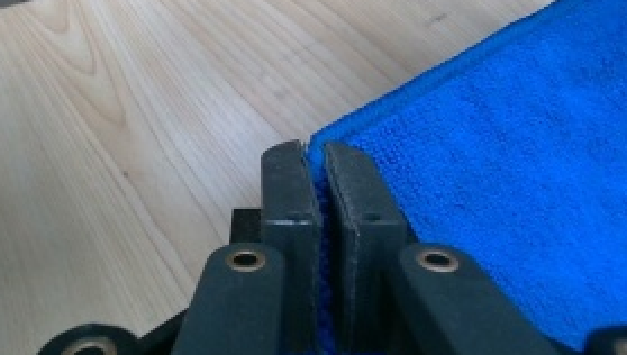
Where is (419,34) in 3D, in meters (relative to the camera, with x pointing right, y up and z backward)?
(0.056, 0.076, -0.262)

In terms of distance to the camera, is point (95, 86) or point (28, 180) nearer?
point (28, 180)

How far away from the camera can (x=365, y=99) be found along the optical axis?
235 millimetres

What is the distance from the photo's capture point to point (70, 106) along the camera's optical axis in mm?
225

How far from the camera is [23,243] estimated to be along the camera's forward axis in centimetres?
18.5

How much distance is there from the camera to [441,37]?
26.2 cm

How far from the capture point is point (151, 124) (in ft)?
0.724

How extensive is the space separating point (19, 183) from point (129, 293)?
0.246 ft

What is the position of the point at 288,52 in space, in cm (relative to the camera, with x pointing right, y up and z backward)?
(-1.3, 6.5, -25.0)

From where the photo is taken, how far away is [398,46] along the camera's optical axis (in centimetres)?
25.6

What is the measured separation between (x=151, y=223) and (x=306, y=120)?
84 millimetres

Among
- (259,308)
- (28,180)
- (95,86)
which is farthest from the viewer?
(95,86)

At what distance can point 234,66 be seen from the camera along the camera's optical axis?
9.58 inches

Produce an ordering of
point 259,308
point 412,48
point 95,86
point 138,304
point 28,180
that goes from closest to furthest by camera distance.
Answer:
point 259,308 < point 138,304 < point 28,180 < point 95,86 < point 412,48

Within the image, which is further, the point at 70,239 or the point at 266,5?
the point at 266,5

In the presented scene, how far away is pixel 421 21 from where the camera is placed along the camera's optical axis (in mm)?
268

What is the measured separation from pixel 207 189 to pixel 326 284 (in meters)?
0.123

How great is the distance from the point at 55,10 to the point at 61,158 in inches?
4.34

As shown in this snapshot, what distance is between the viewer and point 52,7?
264mm

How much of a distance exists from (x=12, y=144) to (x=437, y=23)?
223 millimetres

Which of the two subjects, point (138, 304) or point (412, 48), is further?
point (412, 48)

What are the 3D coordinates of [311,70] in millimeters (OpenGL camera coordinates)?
(-2, 54, -244)

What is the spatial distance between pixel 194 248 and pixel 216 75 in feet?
0.308
